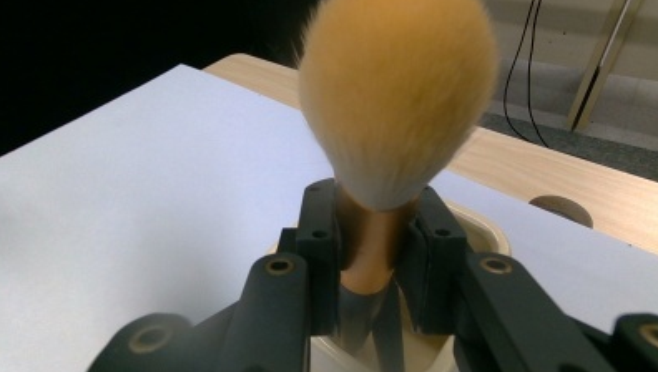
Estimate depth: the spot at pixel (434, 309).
about 3.1 inches
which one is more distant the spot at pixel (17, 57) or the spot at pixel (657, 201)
the spot at pixel (17, 57)
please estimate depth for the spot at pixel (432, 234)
about 3.0 inches
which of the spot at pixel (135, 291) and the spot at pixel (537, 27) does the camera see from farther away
the spot at pixel (537, 27)
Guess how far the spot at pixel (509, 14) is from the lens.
about 46.5 inches
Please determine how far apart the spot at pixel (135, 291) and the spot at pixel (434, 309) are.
about 10.5 inches
